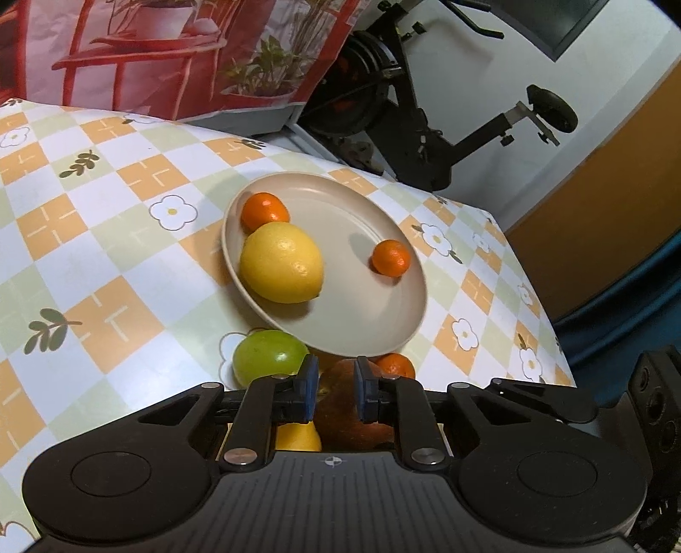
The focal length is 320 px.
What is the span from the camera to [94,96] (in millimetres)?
450

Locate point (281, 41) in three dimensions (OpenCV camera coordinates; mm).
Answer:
(-158, -744, 738)

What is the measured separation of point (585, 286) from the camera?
69.7cm

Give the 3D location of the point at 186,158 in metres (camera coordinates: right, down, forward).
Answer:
(-0.152, -0.134, 0.285)

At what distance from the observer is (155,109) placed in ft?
2.07

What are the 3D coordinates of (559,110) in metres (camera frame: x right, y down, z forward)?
(0.686, -0.541, 0.673)

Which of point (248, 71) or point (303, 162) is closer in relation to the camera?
point (303, 162)

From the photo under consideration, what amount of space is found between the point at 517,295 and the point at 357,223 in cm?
30.2

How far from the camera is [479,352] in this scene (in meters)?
0.33

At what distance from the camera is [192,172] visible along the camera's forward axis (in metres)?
0.28

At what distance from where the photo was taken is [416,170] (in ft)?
3.76

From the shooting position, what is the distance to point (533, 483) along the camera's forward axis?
0.149 ft

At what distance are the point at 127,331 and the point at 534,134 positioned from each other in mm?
1465

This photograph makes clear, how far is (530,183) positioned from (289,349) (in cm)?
139.6

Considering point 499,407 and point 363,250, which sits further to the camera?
point 363,250

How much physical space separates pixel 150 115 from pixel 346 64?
0.78m

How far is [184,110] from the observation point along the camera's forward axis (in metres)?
0.71

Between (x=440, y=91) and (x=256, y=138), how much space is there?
819mm

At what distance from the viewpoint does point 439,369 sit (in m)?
0.29

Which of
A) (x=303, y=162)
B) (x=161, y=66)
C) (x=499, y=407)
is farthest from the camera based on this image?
(x=161, y=66)

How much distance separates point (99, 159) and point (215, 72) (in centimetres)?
65.3

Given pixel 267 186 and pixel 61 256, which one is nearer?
pixel 61 256

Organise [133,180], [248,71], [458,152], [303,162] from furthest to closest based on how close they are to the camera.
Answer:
[458,152]
[248,71]
[303,162]
[133,180]
